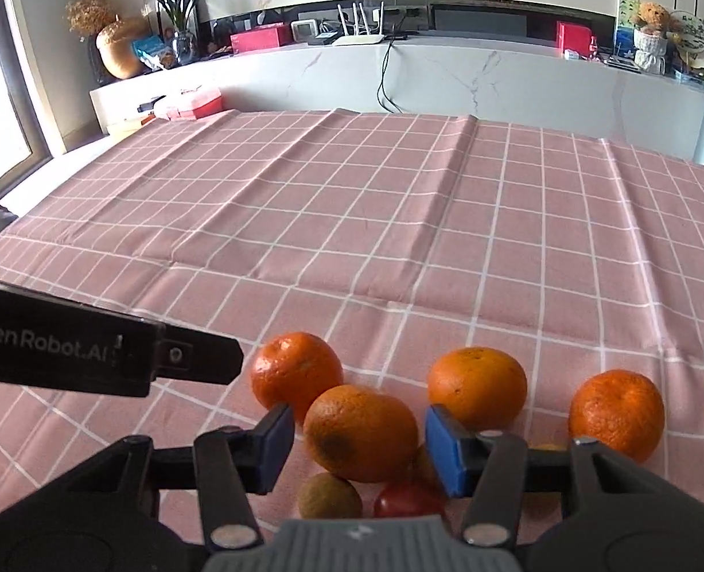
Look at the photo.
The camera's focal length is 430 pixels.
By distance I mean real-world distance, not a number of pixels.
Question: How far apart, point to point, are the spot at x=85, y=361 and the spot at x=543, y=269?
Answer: About 265 millimetres

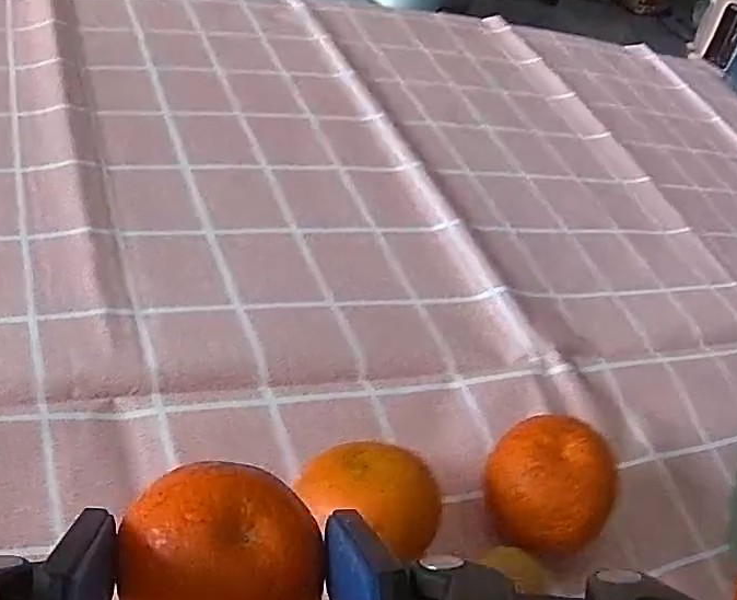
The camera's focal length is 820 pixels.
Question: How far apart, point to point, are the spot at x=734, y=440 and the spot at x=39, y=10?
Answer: About 438 millimetres

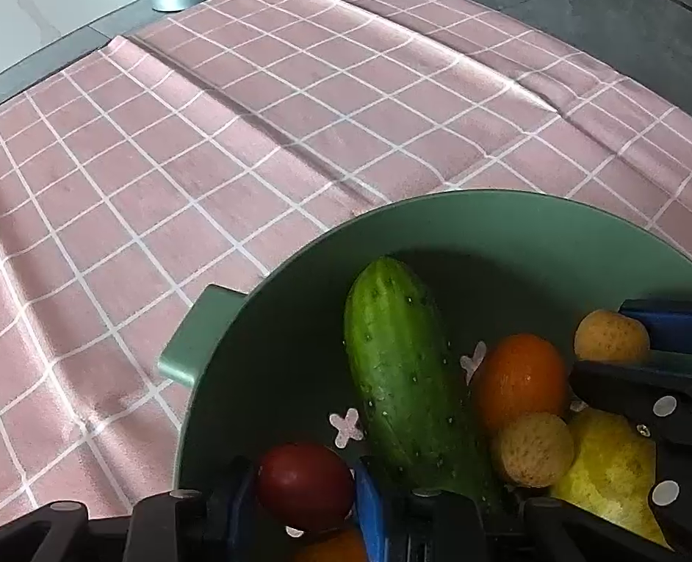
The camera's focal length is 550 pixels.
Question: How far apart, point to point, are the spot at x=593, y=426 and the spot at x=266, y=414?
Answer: About 109 millimetres

